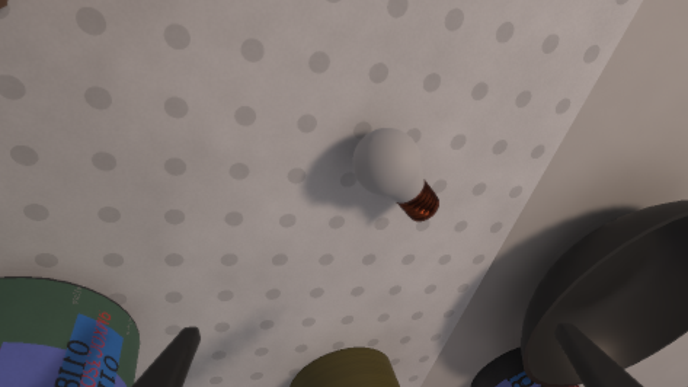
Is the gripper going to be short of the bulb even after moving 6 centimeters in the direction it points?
No.
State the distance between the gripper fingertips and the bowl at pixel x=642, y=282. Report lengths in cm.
23.5 centimeters.
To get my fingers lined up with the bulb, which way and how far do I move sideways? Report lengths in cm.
Right 0.7 centimeters.
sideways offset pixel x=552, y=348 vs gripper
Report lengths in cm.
Right 12.4 centimeters.
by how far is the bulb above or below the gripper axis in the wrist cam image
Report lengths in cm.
Up 2.9 centimeters.
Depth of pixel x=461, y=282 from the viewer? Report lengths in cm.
21.6 centimeters.
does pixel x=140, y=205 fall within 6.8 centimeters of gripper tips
No.
